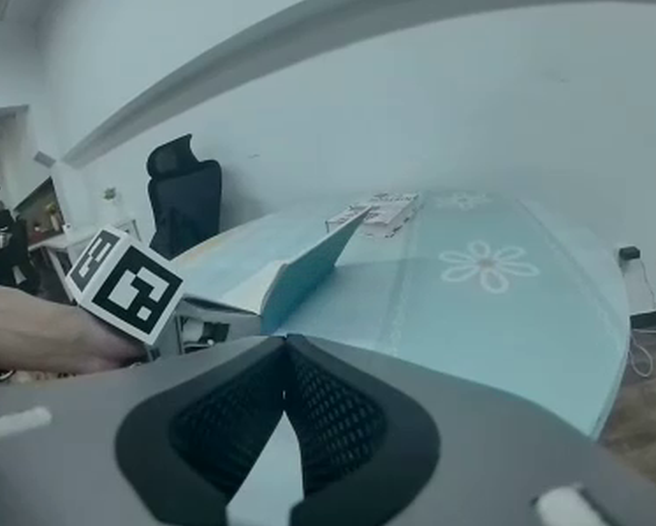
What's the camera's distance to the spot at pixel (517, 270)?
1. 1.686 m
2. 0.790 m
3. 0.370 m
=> 3
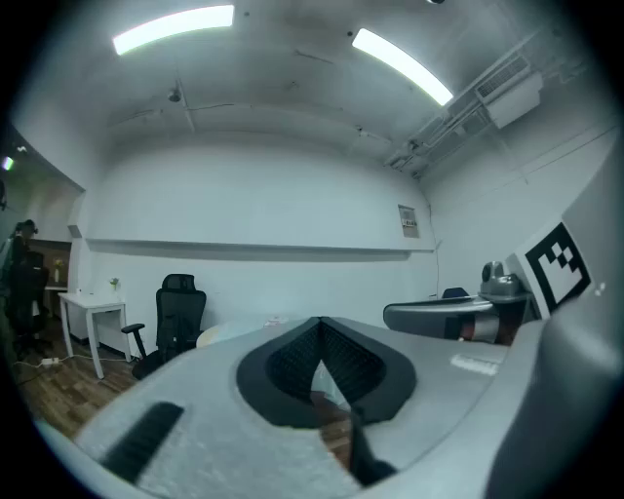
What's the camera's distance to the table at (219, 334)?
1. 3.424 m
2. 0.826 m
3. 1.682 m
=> 2
